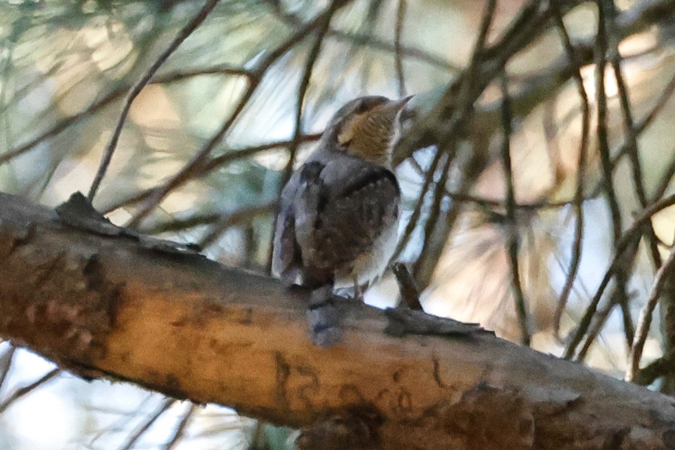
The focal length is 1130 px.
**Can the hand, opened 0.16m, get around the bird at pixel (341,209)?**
yes

